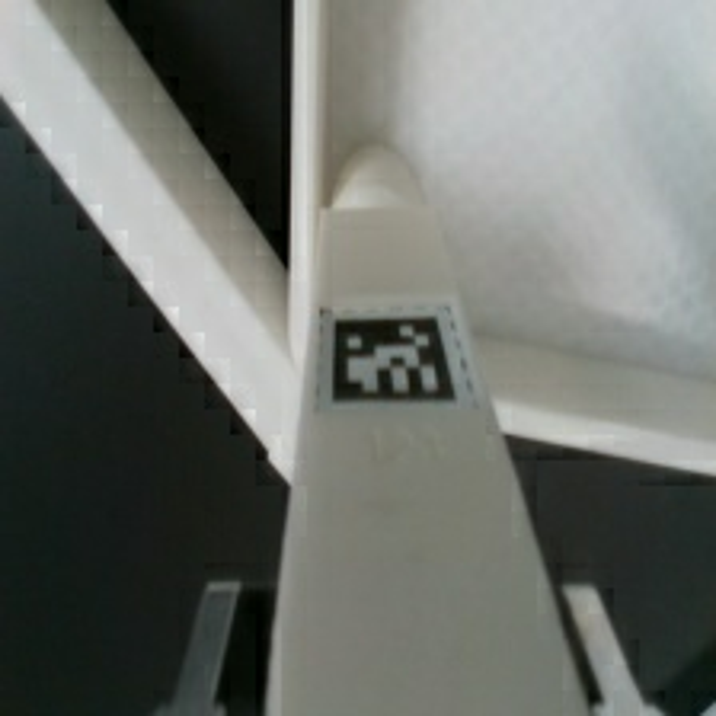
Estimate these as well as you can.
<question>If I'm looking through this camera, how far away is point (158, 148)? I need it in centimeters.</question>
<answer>Close to 15.8 centimeters.</answer>
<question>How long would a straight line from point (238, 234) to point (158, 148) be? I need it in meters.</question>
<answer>0.029 meters or so.</answer>
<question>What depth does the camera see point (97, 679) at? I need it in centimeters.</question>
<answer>I'd say 25.6 centimeters.</answer>
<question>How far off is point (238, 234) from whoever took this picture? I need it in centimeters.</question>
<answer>Estimated at 17.4 centimeters.</answer>
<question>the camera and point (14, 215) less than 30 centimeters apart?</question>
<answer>yes</answer>
